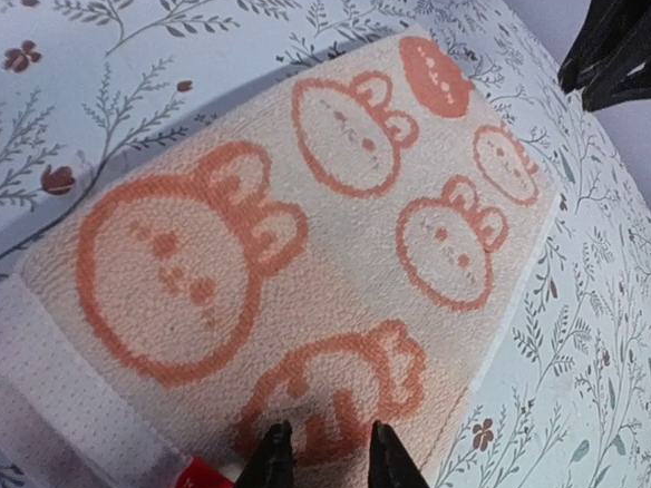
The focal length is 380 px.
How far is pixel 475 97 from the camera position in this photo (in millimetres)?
212

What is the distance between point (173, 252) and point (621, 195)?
430 millimetres

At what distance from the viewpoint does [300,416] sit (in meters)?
0.102

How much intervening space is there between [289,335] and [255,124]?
0.252ft

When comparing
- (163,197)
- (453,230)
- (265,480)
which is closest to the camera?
(265,480)

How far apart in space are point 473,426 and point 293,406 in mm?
81

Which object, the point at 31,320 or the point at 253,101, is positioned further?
the point at 253,101

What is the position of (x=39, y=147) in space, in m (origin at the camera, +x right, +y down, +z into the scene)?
(-0.092, -0.031, 0.096)

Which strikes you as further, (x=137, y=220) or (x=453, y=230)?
(x=453, y=230)

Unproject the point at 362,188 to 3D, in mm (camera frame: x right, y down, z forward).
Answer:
(14, -21, 142)

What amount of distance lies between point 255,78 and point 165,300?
96 mm

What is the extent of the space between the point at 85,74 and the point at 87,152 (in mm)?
35

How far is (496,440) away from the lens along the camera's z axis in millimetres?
137

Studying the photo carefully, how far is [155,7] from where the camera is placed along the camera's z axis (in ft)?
0.440

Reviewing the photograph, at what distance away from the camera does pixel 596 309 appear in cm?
21.3

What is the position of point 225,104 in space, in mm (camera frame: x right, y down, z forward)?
(-38, -53, 133)

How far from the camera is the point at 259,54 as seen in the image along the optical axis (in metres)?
0.150

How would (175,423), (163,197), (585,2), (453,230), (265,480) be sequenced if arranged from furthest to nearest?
(585,2) → (453,230) → (163,197) → (175,423) → (265,480)

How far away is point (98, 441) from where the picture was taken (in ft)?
0.260

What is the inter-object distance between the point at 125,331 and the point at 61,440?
1.45 inches

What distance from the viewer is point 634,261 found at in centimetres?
28.7

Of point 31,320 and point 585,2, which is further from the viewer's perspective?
point 585,2

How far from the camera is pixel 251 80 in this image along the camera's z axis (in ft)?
0.468
